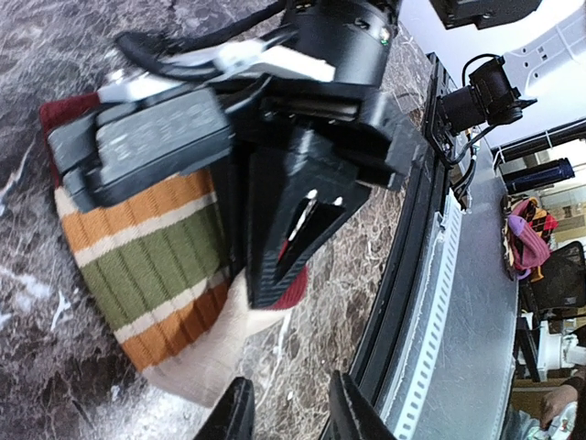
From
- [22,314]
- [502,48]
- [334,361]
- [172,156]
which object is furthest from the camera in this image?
[502,48]

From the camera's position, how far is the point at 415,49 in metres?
0.462

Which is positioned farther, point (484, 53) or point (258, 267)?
point (484, 53)

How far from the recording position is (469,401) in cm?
32.9

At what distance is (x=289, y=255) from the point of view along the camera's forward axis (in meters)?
0.149

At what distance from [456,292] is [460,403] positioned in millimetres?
147

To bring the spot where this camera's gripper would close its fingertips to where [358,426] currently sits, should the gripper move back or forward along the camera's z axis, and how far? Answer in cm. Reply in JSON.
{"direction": "back", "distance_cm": 3.2}

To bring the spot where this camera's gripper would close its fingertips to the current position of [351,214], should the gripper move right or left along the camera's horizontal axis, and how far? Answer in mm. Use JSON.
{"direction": "right", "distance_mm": 30}

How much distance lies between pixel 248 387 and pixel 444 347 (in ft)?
0.988

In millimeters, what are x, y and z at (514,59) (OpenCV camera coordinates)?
(285, -201, 283)

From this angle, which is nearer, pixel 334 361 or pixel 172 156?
pixel 172 156

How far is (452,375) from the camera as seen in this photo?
0.998ft

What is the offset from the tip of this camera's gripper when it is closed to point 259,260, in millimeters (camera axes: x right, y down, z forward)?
(-13, -35, 42)

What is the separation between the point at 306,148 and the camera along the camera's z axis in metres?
0.105

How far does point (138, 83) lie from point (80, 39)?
13.1 centimetres

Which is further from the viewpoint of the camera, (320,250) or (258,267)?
(320,250)

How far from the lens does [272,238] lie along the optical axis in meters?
0.126

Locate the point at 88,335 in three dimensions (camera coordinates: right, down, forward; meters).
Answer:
(-0.089, 0.052, 0.117)

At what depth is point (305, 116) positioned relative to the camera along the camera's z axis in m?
0.113

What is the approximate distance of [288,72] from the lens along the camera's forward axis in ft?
0.329

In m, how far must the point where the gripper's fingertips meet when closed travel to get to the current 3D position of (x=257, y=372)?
0.086

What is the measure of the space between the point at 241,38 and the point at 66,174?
7.82 inches

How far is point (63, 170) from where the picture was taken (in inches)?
2.44

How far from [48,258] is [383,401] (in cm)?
25.6

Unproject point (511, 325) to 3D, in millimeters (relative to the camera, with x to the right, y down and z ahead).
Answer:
(466, 215, 508)

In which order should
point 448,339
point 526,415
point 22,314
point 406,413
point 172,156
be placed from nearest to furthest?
point 172,156 < point 22,314 < point 406,413 < point 448,339 < point 526,415

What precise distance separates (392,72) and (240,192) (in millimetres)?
332
